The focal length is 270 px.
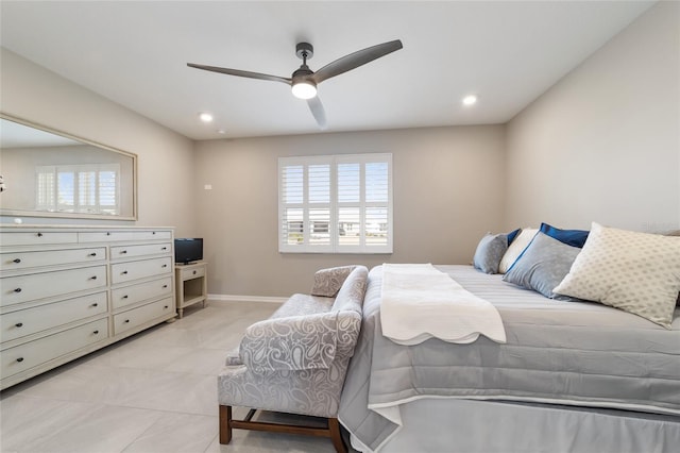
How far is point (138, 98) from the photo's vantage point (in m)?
2.91

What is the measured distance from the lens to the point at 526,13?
175 cm

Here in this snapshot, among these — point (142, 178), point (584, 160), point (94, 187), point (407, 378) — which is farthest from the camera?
point (142, 178)

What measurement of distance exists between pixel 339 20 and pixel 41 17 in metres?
2.00

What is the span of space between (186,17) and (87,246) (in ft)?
6.79

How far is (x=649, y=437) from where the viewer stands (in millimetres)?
1104

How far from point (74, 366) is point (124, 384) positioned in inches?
27.1

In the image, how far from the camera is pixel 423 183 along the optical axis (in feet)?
12.6

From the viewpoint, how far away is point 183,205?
4.08m

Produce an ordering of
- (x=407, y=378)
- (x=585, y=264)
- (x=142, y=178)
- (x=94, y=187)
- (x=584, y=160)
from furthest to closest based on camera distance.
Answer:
(x=142, y=178) > (x=94, y=187) > (x=584, y=160) > (x=585, y=264) > (x=407, y=378)

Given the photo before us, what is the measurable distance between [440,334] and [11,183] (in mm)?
3276

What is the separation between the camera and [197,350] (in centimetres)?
252

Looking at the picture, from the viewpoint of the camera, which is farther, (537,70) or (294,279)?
(294,279)

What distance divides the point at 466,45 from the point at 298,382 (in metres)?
2.59

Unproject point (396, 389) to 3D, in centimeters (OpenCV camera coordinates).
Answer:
(25, 71, 116)

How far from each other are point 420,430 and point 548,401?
57 cm

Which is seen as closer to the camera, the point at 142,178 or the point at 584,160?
the point at 584,160

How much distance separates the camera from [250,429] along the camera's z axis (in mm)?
1368

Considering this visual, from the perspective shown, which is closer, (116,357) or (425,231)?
(116,357)

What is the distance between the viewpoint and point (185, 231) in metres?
4.12

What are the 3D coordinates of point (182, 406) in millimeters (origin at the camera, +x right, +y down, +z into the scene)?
(-1017, 1161, 1718)

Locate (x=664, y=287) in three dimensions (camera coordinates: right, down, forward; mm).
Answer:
(1488, 280, 1222)

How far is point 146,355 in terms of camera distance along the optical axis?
2416 mm
